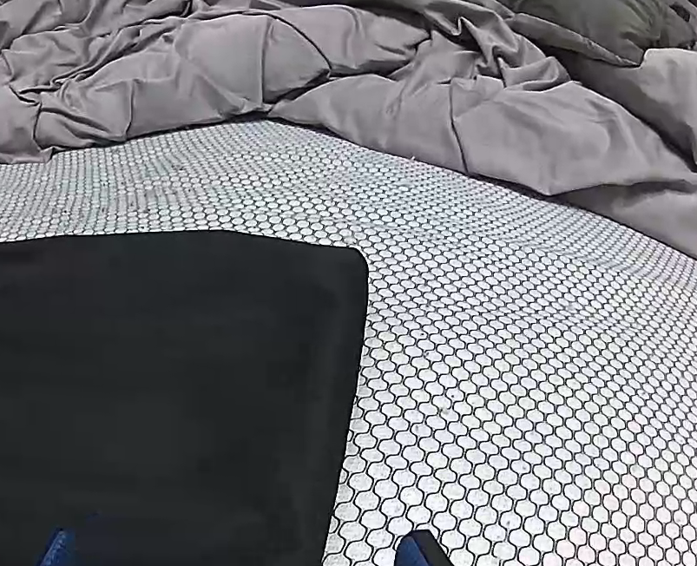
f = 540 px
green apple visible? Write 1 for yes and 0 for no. 0
Could you estimate how far the point at (520, 161) is from the camera? That's 55.2 centimetres.
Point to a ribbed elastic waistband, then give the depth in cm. I can't see the ribbed elastic waistband here.
